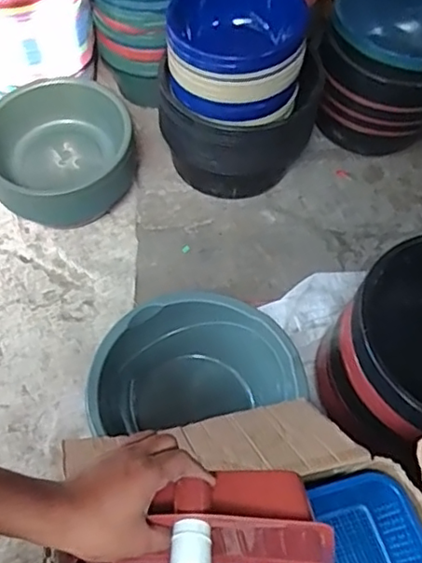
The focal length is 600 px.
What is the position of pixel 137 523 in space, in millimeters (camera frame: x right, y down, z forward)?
(-60, 192, 478)

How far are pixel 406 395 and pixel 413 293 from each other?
10.29 inches

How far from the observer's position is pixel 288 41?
4.338 ft

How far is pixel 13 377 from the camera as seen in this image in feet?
4.598

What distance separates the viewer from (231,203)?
169.1cm

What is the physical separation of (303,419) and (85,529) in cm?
61.0

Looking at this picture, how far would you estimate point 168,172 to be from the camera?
5.478ft

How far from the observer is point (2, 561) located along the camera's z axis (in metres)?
1.203

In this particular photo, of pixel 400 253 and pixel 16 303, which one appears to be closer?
pixel 400 253

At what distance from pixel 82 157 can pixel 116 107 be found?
172 mm

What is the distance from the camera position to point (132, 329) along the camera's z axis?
3.841 ft

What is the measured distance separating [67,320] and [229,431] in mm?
633

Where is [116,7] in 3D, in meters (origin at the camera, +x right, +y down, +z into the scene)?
(-0.242, -0.697, 1.515)

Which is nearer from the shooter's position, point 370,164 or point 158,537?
point 158,537

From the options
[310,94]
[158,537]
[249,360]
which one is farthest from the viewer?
[310,94]

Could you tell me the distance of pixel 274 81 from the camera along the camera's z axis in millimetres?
1383

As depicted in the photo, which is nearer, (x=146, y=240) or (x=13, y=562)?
(x=13, y=562)

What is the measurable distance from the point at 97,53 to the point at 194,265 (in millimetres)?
693

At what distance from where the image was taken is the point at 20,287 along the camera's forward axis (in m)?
1.514

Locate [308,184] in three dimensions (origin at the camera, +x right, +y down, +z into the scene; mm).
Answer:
(263, -269, 1713)

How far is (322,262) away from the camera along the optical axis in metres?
1.587

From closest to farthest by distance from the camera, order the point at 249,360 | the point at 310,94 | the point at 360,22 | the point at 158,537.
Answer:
1. the point at 158,537
2. the point at 249,360
3. the point at 310,94
4. the point at 360,22

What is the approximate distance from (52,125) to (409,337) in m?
1.031
